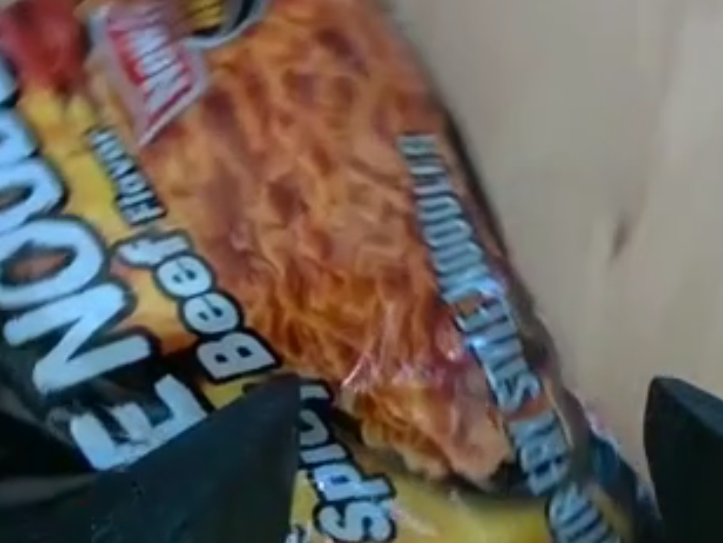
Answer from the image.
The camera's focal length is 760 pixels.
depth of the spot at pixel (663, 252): 134 mm.
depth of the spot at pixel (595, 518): 123 mm.
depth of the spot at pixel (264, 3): 133 mm.
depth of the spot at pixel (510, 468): 122 mm.
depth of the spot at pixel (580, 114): 142 mm.
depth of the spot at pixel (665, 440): 97 mm.
